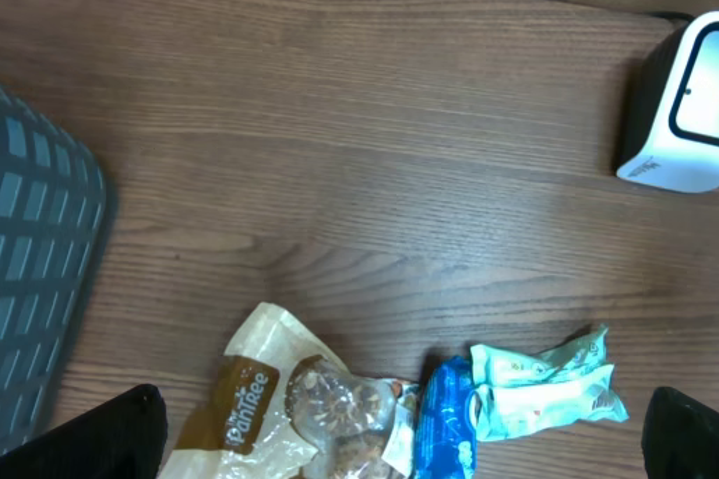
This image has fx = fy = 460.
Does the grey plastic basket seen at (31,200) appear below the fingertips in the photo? No.
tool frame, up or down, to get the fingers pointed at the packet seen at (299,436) For pointing at the packet seen at (299,436), the required vertical shift in the gripper's own frame is down.
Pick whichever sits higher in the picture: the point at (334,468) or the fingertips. In the picture, the fingertips appear higher than the point at (334,468).
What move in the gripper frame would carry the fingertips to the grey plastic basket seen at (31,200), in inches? You'd move 8.8 inches to the left, 0.8 inches down and 7.4 inches forward.
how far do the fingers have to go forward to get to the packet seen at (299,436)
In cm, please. Estimated 17.9 centimetres.
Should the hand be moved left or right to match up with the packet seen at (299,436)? Left.
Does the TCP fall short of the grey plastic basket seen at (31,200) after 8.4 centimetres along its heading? yes
